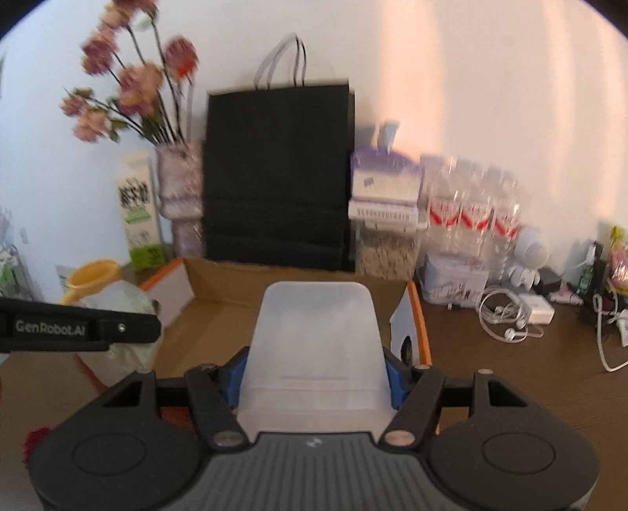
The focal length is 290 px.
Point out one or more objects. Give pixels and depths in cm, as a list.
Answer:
- frosted tub (314,345): 11.8 cm

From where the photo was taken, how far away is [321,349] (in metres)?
0.116

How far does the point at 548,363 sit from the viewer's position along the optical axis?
30.7cm

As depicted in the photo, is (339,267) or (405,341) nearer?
(405,341)

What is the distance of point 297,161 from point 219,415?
1.377 feet

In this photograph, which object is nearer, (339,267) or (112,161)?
(339,267)

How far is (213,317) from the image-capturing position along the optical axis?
1.306 ft

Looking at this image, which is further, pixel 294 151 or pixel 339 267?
pixel 339 267

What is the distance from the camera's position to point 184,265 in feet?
1.348

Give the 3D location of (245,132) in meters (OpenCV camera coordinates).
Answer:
(-0.114, -0.247, 0.422)

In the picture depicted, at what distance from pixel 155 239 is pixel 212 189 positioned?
0.159 m

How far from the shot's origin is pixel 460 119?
0.422 meters

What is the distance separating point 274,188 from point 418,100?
1.012 feet

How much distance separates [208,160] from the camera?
458mm

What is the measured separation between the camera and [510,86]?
359 mm

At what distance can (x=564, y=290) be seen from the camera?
0.459 meters

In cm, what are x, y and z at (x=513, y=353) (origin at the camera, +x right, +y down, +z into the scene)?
(27.8, 9.8, 33.3)

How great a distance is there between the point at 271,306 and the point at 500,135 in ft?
1.778
